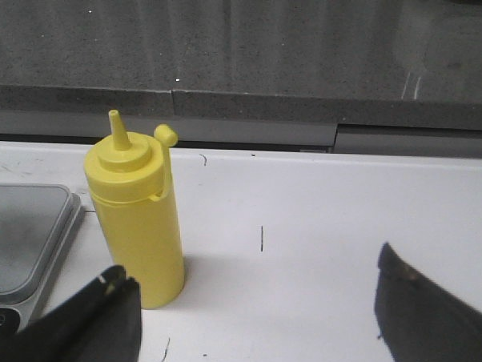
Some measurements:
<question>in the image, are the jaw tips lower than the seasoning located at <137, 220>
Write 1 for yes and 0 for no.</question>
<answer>1.</answer>
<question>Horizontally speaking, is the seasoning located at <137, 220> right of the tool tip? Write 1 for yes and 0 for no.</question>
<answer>0</answer>
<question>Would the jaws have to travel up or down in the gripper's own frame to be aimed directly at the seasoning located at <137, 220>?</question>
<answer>Go down.</answer>
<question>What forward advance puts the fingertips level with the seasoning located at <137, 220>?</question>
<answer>It's 16.7 centimeters.</answer>
